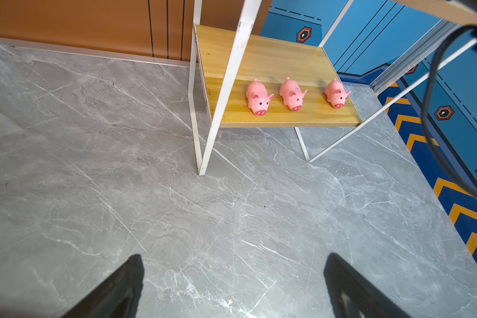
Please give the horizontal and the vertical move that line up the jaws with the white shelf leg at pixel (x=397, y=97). 0.255 metres right and 0.035 metres up
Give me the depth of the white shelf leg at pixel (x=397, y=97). 0.291 metres
